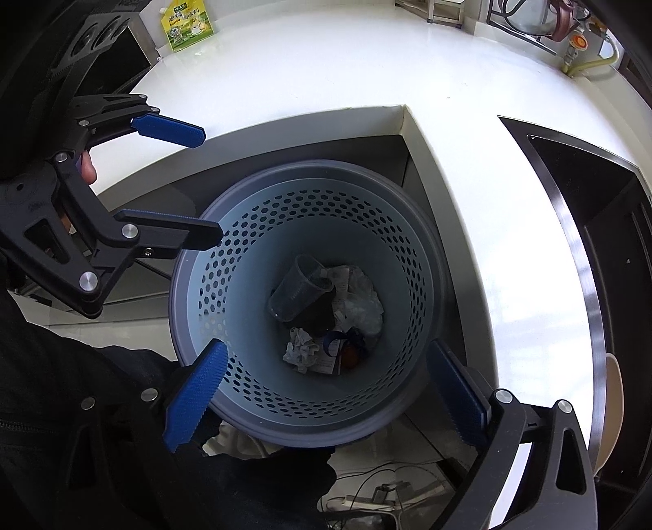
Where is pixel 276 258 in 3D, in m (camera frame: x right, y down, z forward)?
(-0.078, -0.031, 0.378)

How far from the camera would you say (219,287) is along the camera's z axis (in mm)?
283

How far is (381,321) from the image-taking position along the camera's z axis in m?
0.409

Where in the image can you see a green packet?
[188,24]

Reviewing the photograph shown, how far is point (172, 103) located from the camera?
22.4 centimetres

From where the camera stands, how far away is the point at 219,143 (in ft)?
0.616

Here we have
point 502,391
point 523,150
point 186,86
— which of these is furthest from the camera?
point 186,86

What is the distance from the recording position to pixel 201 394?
0.269 ft

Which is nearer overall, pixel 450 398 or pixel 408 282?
pixel 450 398

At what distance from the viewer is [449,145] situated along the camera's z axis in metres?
0.150

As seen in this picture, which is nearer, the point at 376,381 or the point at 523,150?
the point at 523,150

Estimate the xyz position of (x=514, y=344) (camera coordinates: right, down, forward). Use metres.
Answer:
(0.103, 0.036, 0.107)

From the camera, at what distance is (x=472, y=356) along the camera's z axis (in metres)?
0.134

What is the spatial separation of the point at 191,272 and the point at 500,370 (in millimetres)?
275

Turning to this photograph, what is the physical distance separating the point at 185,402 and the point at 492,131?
0.269 meters

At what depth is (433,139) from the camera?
0.153 metres

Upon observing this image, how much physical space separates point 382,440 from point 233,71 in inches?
40.76

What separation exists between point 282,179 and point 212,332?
0.602 ft
